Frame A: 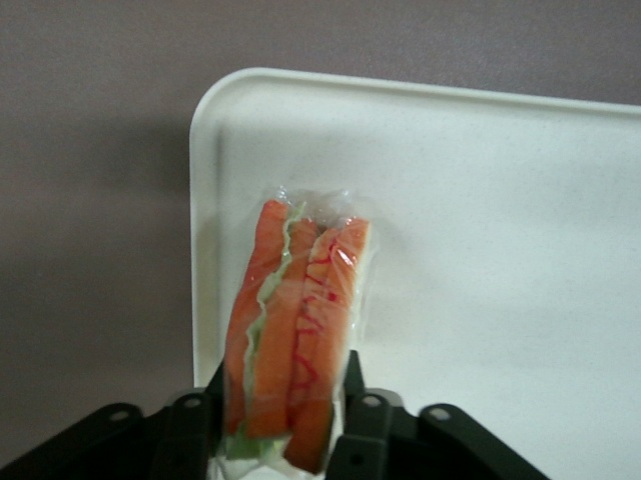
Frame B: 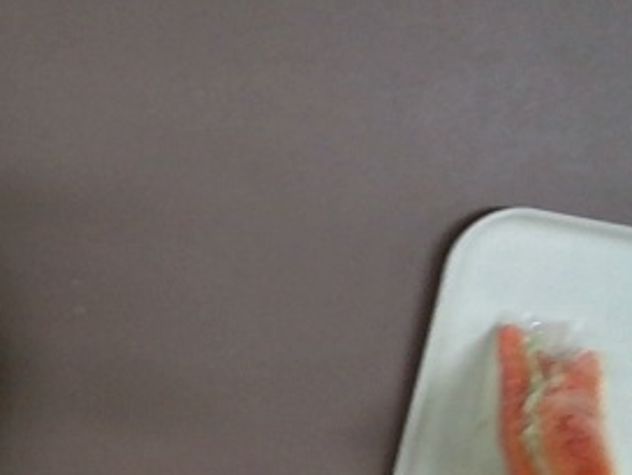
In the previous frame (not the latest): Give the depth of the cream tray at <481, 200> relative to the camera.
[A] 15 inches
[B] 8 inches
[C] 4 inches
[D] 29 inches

[B] 8 inches

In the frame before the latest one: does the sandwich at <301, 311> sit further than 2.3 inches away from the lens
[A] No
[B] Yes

[B] Yes

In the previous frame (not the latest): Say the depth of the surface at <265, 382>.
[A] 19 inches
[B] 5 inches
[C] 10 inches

[B] 5 inches

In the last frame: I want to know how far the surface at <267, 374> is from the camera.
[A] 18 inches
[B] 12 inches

[A] 18 inches

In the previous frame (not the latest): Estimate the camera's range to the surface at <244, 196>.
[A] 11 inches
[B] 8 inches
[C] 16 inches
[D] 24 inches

[B] 8 inches

